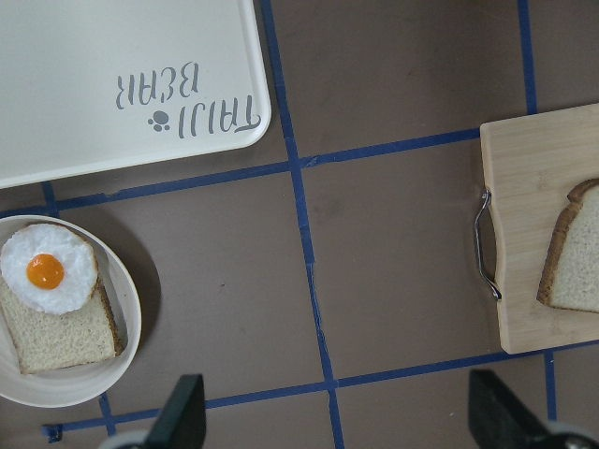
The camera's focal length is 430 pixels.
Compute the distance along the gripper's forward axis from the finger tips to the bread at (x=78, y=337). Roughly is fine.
roughly 27cm
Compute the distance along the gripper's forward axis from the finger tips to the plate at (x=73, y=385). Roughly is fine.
roughly 28cm
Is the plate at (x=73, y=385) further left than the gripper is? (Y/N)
Y
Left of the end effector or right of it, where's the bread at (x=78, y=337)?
left
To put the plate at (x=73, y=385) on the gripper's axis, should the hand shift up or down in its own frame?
down
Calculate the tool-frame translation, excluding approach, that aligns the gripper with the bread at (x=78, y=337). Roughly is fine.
24cm left and 8cm down
